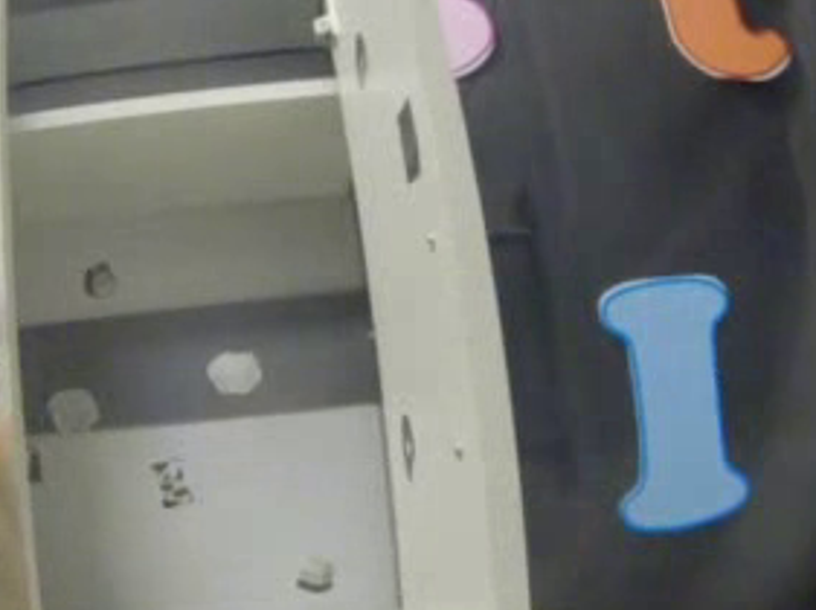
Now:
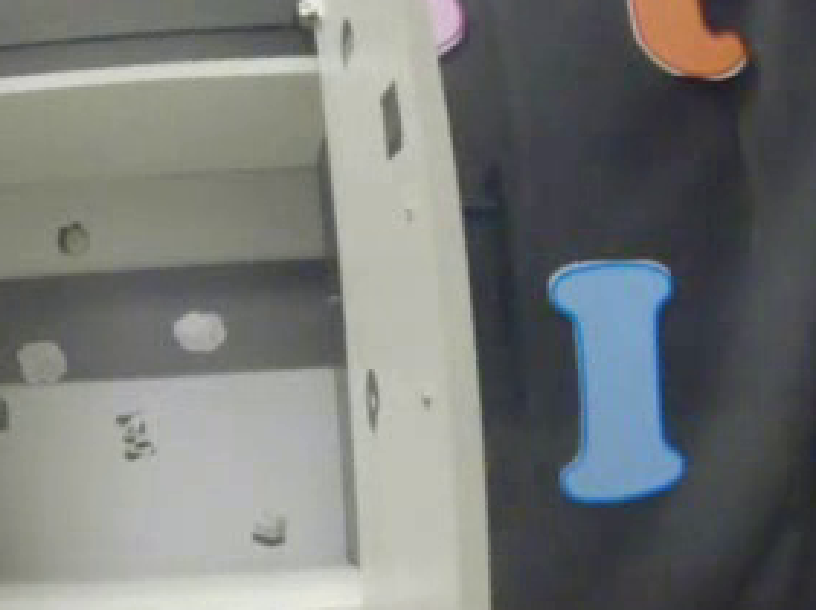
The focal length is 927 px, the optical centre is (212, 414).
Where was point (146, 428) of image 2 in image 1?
[183, 475]
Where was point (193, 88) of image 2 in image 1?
[213, 117]
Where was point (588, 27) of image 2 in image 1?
[623, 33]
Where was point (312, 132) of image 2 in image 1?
[336, 157]
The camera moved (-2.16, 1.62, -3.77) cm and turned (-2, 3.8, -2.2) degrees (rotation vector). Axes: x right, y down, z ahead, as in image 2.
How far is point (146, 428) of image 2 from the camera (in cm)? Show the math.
Match in image 1: (183, 475)
Lens distortion: small
Corrected for the turn = (183, 475) rotated by (2, -3.8, 2.2) degrees = (120, 440)
Shift in x = 120 - 146 = -26 px
Pixels from centre = 120 - 212 = -92 px
Depth = (focal length * move right - pixels from centre * move ahead) / shift = (927 * (-2.16) - (-92) * (-3.77)) / (-26) = (-2002.32 - 346.84) / (-26) = -2349.16 / (-26) = 90.4 cm
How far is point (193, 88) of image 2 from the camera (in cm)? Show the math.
Match in image 1: (213, 117)
Lens distortion: too large to triangulate
Estimated depth ~ 68.0 cm
